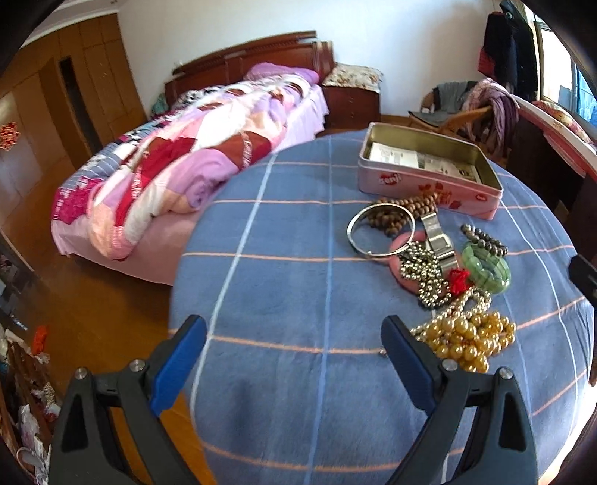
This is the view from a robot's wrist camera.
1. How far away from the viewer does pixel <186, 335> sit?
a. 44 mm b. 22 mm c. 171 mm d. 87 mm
d. 87 mm
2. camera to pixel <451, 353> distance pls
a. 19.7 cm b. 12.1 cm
b. 12.1 cm
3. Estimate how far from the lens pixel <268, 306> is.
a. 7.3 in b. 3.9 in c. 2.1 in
a. 7.3 in
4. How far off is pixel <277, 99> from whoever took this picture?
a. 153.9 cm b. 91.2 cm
b. 91.2 cm
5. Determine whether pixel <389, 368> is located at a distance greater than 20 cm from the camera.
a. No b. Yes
a. No
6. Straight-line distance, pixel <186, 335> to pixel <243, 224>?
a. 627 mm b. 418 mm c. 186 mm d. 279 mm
c. 186 mm
